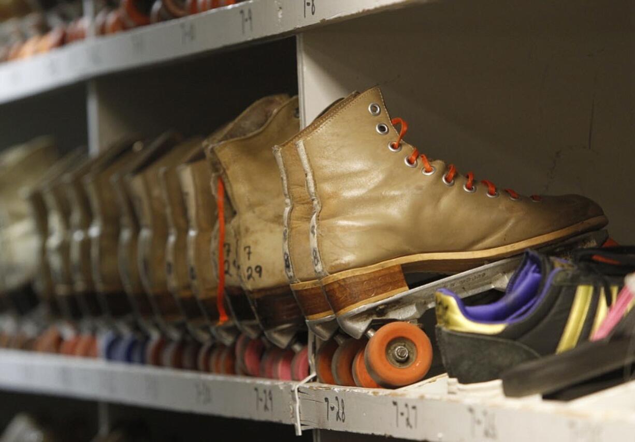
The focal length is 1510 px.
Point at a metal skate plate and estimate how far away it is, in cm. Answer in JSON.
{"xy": [455, 283], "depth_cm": 140.5}
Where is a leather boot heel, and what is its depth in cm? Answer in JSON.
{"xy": [362, 286], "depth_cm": 140.3}
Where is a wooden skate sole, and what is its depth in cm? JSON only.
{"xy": [393, 269], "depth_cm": 140.9}
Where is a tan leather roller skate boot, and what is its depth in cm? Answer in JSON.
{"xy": [408, 227], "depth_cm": 140.7}
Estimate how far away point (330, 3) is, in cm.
145.6
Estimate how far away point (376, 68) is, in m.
1.56
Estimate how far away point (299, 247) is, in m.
1.45
